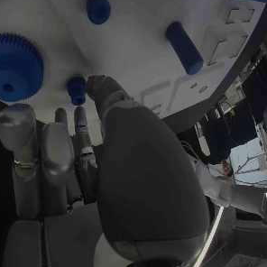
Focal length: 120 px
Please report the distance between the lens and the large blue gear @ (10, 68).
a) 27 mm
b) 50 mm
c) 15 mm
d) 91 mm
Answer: b) 50 mm
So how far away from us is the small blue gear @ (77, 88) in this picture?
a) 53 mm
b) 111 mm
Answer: b) 111 mm
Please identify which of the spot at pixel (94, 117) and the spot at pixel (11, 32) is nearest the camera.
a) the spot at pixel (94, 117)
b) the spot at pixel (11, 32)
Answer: b) the spot at pixel (11, 32)
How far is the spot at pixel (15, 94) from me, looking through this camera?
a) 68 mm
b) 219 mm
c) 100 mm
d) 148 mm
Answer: a) 68 mm
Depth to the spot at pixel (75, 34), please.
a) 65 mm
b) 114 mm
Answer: a) 65 mm
